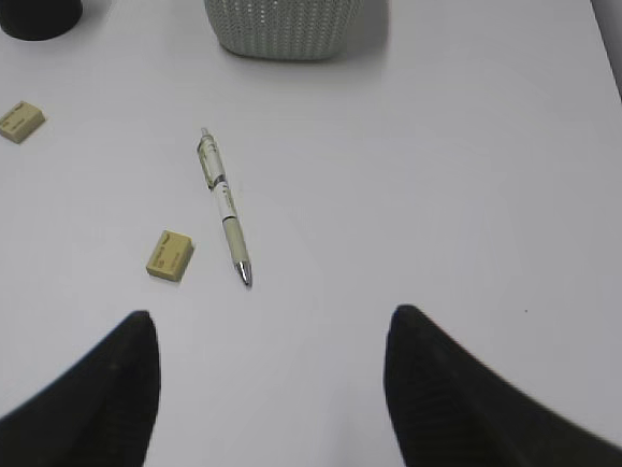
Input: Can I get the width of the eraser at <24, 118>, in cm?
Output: 2.4 centimetres.
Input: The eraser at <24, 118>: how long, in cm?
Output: 3.3 centimetres.
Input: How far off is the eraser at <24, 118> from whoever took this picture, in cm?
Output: 42.6 centimetres.
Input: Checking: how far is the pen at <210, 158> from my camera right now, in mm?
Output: 416 millimetres.
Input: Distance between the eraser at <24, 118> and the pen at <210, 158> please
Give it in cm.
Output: 15.3 centimetres.
